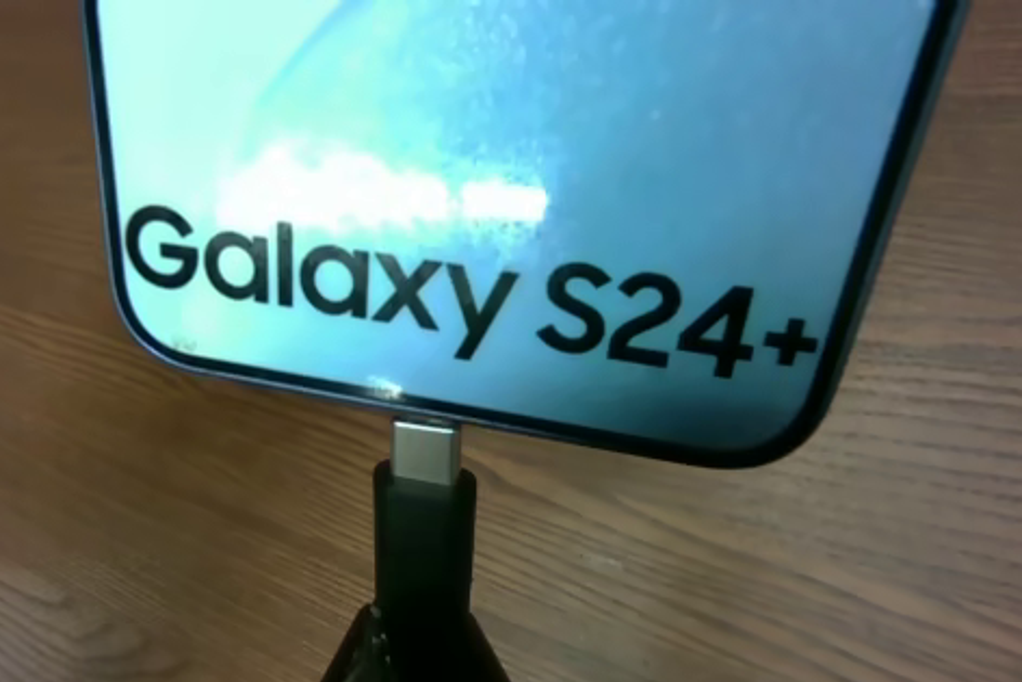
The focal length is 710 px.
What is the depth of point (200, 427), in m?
0.43
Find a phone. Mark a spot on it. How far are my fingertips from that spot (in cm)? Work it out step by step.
Where the fingertips would meet: at (433, 644), depth ≈ 9.5 cm
Phone: at (512, 215), depth ≈ 6.5 cm
Ahead = object depth − fingertip depth = 6.5 − 9.5 = -3.0 cm
Right of the fingertips ≈ 0.7 cm
Down from the fingertips ≈ -5.1 cm
Straight-line distance = √(ahead² + right² + down²) = √((-3.0)² + 0.7² + (-5.1)²) = 6.0 cm
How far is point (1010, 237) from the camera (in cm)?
29.4
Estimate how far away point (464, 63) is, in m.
0.06
